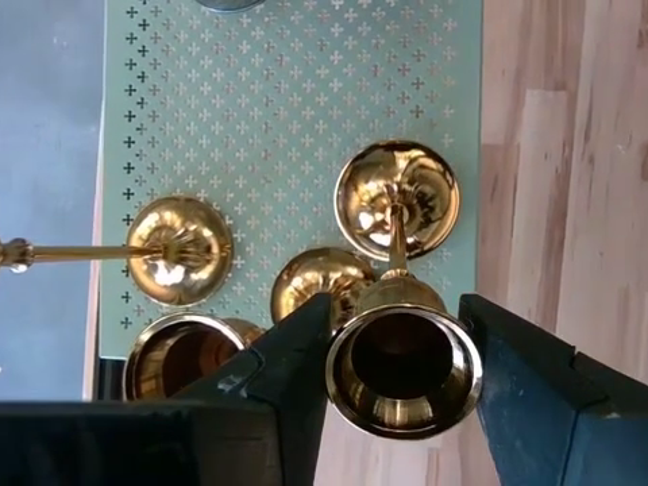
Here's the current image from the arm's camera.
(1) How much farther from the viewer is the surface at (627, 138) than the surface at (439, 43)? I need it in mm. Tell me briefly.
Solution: By about 114 mm.
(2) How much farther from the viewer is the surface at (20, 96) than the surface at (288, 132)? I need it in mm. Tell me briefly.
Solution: By about 1193 mm.
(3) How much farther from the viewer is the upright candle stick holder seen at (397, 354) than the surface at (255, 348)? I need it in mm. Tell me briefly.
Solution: By about 29 mm.
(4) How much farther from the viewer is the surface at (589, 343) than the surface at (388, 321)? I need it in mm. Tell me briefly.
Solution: By about 259 mm.
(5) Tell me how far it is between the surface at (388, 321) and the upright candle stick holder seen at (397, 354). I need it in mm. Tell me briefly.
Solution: I get 8 mm.
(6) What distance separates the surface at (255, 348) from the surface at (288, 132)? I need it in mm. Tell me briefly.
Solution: roughly 204 mm
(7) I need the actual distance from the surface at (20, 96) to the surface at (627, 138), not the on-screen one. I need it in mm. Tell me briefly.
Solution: 1683 mm
